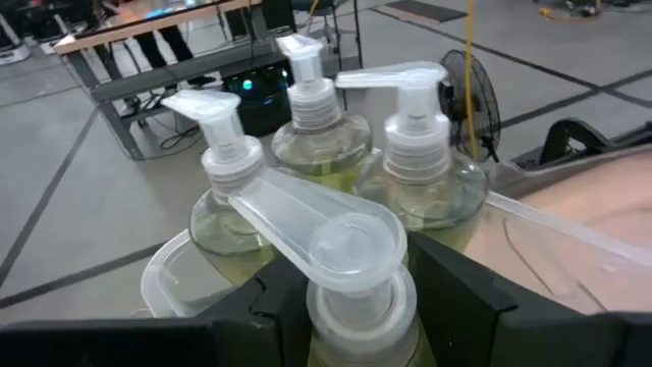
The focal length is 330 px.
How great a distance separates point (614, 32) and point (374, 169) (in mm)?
3799

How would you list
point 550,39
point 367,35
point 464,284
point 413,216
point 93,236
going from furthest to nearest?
1. point 367,35
2. point 550,39
3. point 93,236
4. point 413,216
5. point 464,284

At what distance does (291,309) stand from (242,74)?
227.7 cm

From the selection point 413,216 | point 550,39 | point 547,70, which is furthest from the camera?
point 550,39

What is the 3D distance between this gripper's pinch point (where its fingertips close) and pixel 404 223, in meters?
0.033

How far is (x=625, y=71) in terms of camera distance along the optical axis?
2.262 meters

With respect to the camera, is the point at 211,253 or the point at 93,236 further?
the point at 93,236

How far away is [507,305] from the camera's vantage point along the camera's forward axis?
0.060 meters

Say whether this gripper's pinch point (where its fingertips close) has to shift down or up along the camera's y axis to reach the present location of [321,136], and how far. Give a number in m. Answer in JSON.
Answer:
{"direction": "up", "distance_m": 0.047}

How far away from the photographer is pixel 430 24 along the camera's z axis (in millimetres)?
3682

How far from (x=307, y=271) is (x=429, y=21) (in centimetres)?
431.5

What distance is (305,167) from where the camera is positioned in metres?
0.180

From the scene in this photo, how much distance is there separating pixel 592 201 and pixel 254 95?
213.2 cm

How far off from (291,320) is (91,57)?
316.1cm

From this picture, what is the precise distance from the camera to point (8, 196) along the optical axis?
7.525 ft

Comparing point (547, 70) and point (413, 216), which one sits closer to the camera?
point (413, 216)

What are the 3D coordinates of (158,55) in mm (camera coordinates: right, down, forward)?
(-1254, -967, 2410)

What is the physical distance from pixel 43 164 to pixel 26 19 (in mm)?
3110

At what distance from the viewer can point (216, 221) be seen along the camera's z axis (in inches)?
5.35

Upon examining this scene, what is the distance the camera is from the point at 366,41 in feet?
11.944

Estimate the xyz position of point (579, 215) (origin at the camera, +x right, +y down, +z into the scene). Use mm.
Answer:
(277, 32, 360)

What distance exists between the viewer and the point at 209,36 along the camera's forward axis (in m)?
2.752

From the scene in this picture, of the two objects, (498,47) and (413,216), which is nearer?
(413,216)

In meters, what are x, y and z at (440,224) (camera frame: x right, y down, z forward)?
(0.045, 0.015, 0.134)

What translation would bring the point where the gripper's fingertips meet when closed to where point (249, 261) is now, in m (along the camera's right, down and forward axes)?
(-0.042, 0.011, 0.021)

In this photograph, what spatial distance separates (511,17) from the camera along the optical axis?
3.492m

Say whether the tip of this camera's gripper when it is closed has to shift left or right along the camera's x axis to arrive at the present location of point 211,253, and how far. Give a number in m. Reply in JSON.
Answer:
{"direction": "left", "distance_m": 0.058}
